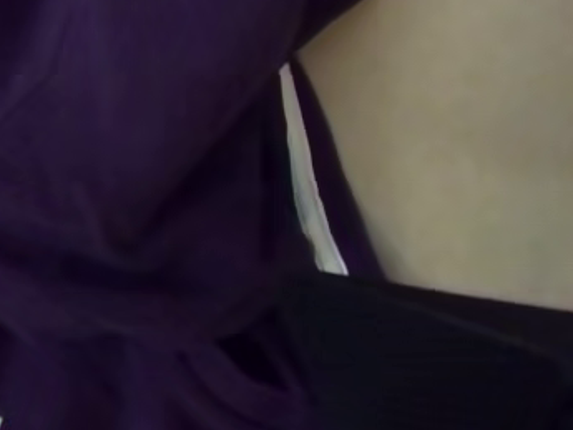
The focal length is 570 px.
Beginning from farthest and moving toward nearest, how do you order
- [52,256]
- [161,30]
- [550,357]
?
[52,256]
[161,30]
[550,357]

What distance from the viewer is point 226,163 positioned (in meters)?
0.152

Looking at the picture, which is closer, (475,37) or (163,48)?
(163,48)

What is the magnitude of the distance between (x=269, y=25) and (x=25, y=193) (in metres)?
0.081

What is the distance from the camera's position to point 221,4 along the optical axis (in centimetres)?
12.5

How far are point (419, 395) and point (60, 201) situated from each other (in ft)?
0.357

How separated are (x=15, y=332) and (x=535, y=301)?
0.181m

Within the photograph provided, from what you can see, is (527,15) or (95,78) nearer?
(95,78)

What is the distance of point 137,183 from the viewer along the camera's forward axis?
5.45 inches

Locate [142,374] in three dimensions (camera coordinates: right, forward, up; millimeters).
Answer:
(-43, 171, -51)

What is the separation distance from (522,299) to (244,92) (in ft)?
0.423

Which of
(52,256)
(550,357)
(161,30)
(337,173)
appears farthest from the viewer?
(337,173)

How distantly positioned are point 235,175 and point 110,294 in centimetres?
4.8

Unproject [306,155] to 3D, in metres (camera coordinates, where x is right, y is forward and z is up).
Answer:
(0.007, 0.193, 0.020)

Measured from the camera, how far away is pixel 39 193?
145mm

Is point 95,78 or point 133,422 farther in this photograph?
point 133,422

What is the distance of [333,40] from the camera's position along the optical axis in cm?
19.4

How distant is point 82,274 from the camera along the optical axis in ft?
0.498

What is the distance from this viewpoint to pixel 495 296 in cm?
19.4

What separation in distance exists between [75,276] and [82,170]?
32mm

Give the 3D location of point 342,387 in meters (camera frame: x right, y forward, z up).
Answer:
(0.011, 0.095, -0.029)

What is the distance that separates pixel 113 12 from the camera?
0.413 ft

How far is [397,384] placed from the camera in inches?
3.16
